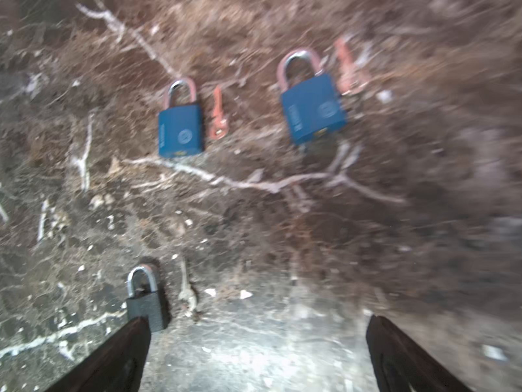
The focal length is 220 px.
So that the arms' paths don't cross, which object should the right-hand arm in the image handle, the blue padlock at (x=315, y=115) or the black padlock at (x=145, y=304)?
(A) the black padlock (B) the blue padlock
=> B
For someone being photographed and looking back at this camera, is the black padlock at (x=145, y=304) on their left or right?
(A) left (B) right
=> B
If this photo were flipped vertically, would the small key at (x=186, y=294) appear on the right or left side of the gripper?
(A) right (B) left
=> B
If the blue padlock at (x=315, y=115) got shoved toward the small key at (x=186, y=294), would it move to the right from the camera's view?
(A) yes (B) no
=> B
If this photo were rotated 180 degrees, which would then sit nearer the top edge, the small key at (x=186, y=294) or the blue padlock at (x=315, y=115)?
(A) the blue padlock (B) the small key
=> B
